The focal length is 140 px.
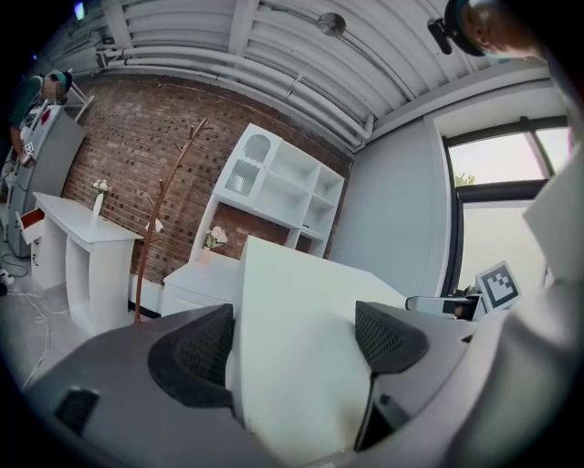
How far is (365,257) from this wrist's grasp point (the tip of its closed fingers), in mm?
1265

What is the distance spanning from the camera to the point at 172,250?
996mm

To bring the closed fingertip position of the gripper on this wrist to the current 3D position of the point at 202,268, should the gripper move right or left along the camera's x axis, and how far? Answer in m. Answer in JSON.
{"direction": "left", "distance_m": 0.637}

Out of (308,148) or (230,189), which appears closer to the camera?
(230,189)

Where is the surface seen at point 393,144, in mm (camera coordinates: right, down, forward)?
(1118, -1011, 1183)

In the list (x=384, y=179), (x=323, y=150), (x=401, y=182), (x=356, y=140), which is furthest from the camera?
(x=323, y=150)

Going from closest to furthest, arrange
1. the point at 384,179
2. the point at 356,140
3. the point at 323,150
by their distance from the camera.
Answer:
the point at 384,179, the point at 356,140, the point at 323,150

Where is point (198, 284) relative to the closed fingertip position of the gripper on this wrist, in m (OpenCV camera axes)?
(-0.497, 0.201, 0.497)

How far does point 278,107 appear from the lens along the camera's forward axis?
1.298 metres

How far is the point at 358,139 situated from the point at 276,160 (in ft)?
3.452

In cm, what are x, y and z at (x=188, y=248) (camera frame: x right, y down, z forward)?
(-93.9, 11.6, 105.8)

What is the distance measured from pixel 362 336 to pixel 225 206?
1329 millimetres

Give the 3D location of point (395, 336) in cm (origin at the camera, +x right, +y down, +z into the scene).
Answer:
(4.6, 4.6, 4.5)

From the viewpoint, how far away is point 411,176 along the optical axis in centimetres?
94.9

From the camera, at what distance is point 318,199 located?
123.8 centimetres

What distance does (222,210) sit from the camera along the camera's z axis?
116.1cm

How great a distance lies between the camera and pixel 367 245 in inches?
47.50

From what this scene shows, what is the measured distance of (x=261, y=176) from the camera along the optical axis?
973mm

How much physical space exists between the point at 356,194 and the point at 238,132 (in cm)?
148.0

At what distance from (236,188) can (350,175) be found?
1523 mm

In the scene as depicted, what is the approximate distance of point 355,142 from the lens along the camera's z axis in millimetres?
1387

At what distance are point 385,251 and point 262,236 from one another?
1111mm

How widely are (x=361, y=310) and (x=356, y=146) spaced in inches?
77.02

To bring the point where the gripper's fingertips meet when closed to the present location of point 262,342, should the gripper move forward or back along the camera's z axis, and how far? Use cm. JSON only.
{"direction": "back", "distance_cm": 5.4}

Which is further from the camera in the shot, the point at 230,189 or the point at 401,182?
the point at 401,182

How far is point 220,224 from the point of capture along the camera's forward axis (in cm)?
115.9
